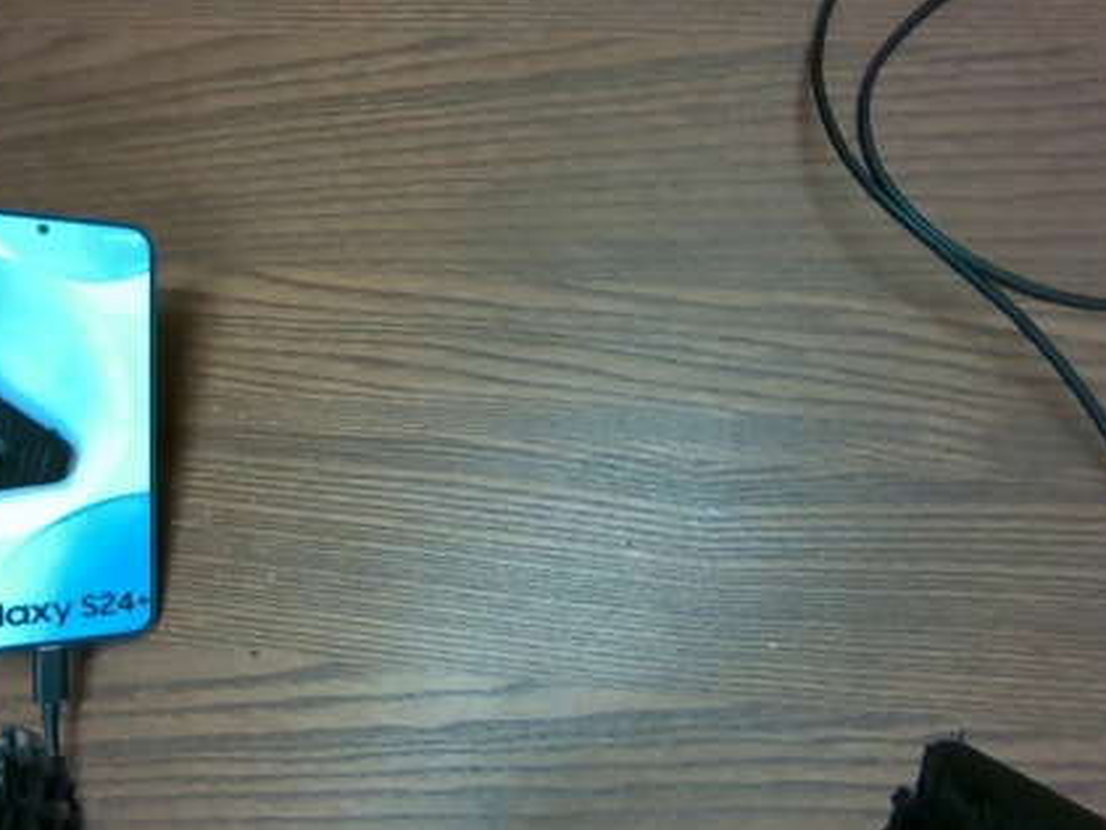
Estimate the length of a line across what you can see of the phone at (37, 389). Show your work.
Physical size ≈ 15.4 cm
Endpoints: (36, 216), (40, 643)
Size in the image = √((40 - 36)² + (643 - 216)²) = 427 px
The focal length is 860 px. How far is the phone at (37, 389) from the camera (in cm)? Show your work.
Distance = focal length · physical size / size in the image = 860 · 15.4 / 427 = 31.0 cm
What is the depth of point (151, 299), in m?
0.317
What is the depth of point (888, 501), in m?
0.327
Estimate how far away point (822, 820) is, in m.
0.304
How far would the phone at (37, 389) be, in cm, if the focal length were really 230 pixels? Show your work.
Distance = focal length · physical size / size in the image = 230 · 15.4 / 427 = 8.3 cm
